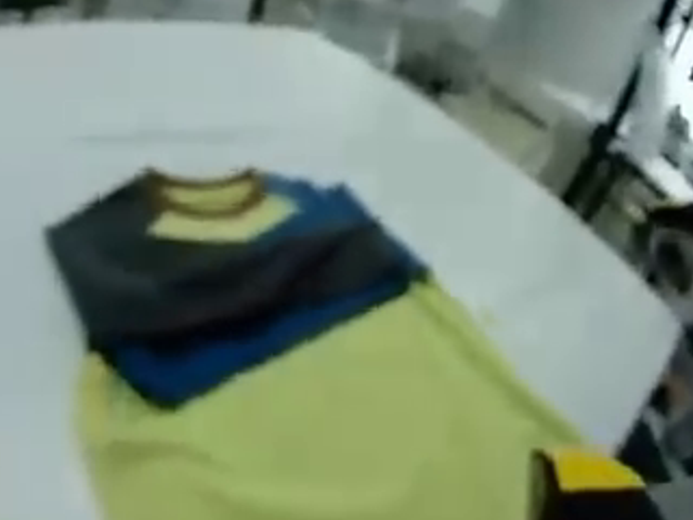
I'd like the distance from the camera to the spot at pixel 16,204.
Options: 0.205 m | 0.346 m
0.346 m
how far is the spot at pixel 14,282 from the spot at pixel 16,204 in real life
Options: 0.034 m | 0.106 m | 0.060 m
0.106 m
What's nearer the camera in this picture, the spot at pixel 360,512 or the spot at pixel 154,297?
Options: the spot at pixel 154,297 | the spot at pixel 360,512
the spot at pixel 360,512
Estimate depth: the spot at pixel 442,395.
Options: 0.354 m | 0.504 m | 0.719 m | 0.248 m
0.354 m
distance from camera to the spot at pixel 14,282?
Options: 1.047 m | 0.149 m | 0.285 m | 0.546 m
0.285 m
